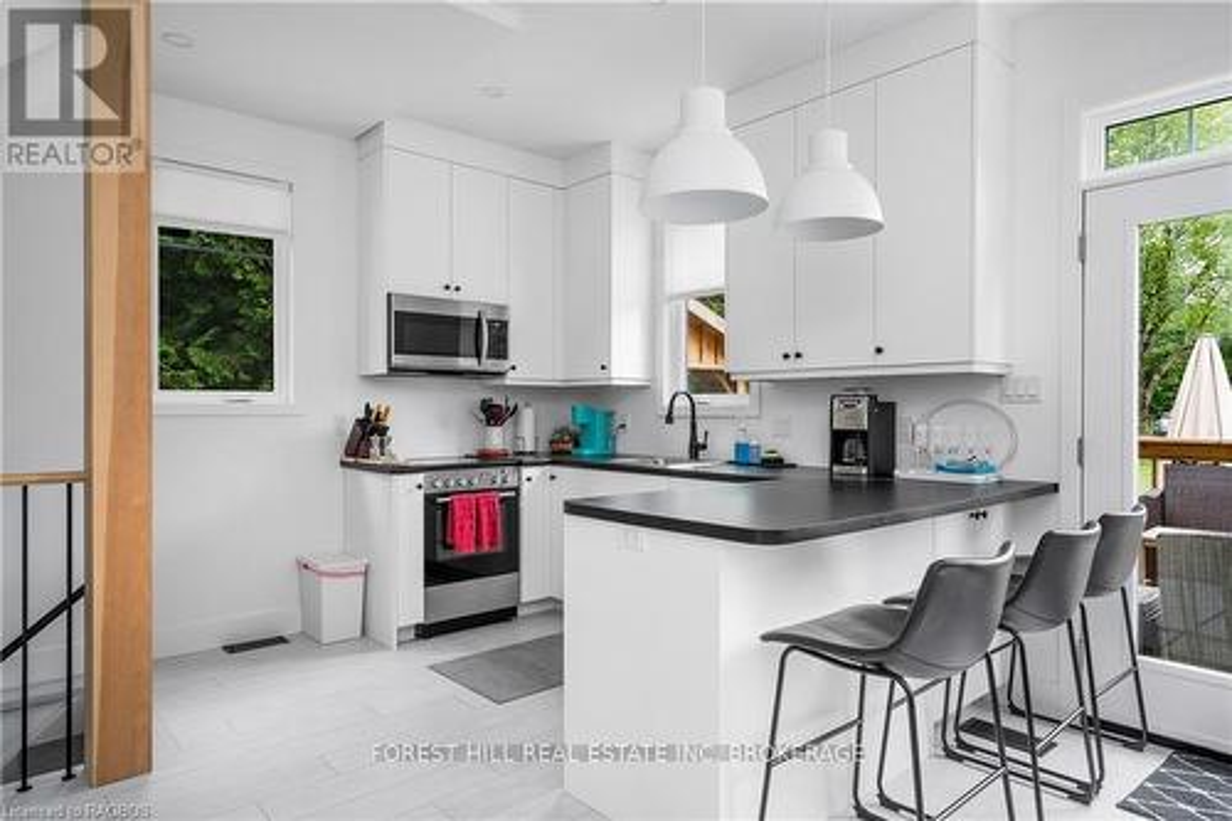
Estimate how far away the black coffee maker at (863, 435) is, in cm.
338.5
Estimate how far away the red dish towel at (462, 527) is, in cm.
408.6
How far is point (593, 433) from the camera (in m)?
4.996
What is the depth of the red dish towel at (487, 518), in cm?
420.3
